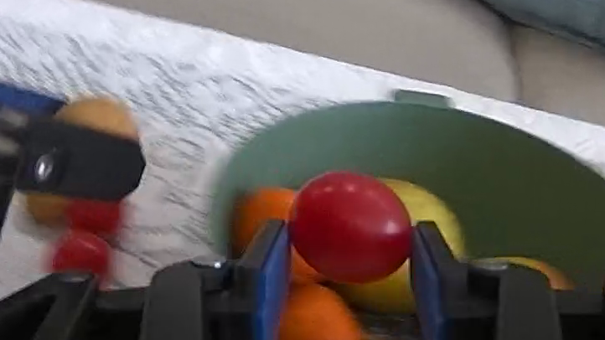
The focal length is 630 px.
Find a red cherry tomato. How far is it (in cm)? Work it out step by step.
Location: (353, 227)
Endpoints: (350, 172), (350, 283)
Size in the image = 283 - 172 = 111 px
True size ~ 2.5 cm
Depth = focal length * true size / size in the image = 630 * 2.5 / 111 = 14.2 cm
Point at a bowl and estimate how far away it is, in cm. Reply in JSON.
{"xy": [596, 202], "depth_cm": 28.5}
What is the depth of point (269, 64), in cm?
51.3
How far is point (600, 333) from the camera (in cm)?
8.6
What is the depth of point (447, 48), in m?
0.643
